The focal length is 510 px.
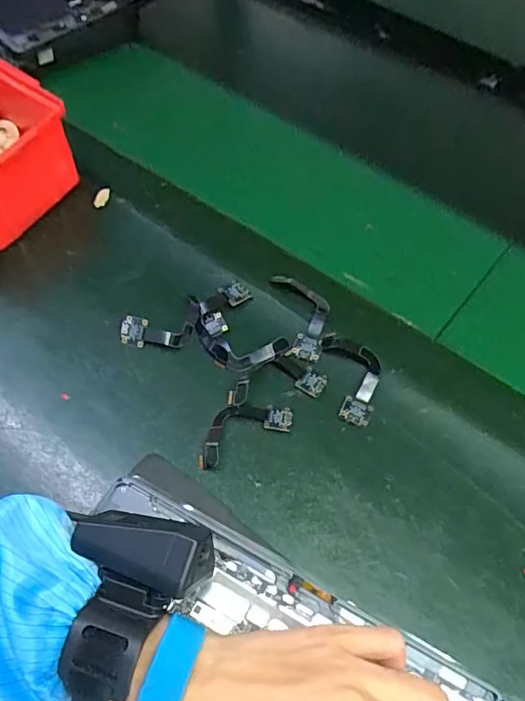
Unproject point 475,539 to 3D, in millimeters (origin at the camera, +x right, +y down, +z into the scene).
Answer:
(138, 128, 325)

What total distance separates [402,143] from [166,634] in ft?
1.97

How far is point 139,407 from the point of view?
36.6cm

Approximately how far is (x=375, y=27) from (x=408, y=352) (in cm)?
38.8

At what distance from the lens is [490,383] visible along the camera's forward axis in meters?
0.40

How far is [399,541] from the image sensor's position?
0.32m

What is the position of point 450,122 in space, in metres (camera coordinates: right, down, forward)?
(0.191, -0.214, 0.636)

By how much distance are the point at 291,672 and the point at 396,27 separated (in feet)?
2.03

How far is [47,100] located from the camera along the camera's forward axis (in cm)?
44.8

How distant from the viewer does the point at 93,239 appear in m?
0.46

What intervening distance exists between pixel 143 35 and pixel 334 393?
47.3cm

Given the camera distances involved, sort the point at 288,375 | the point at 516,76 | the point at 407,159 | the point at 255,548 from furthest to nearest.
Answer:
the point at 407,159
the point at 516,76
the point at 288,375
the point at 255,548

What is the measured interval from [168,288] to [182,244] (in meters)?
0.05

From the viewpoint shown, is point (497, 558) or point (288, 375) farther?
point (288, 375)

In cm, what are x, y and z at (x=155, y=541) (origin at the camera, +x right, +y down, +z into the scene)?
(-5.1, 9.4, 22.5)

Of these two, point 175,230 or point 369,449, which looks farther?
point 175,230

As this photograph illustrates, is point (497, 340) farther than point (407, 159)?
No

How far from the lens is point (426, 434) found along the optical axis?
0.36 metres

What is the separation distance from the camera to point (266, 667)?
0.21 metres

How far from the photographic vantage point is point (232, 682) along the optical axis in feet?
0.65

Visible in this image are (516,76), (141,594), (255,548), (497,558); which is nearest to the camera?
(141,594)

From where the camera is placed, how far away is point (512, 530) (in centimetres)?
32.9

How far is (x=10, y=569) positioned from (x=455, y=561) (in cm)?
26.6
